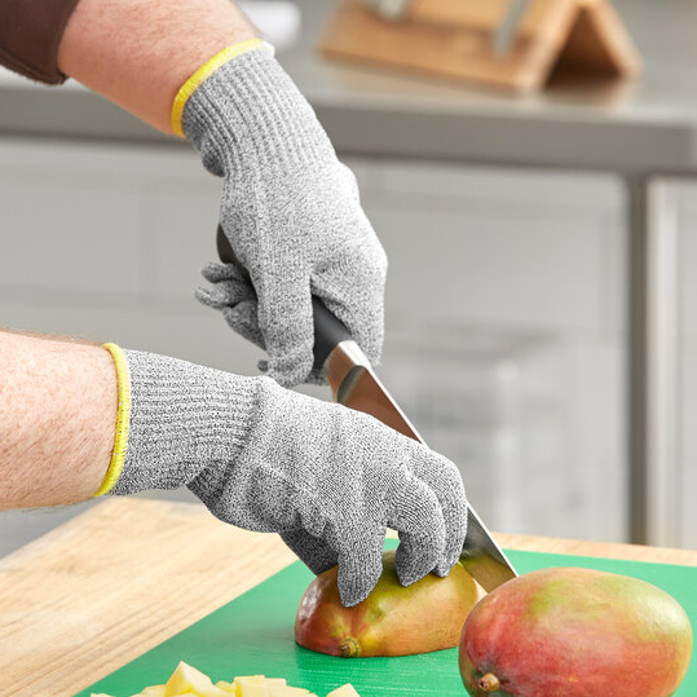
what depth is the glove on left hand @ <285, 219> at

Approx. 148.2 cm.

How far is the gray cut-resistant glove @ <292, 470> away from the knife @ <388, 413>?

Approx. 14.2 cm.

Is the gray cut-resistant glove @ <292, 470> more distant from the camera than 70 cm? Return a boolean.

True

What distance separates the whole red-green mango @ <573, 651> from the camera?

Approx. 116.3 cm.

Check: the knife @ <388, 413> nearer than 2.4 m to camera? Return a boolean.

True

